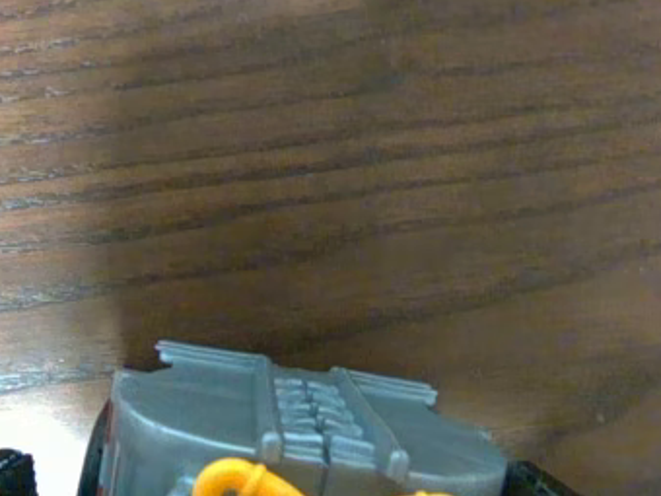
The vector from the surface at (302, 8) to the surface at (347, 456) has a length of 0.090 metres.
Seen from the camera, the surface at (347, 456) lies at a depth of 0.072 metres.
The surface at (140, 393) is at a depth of 0.080 metres.
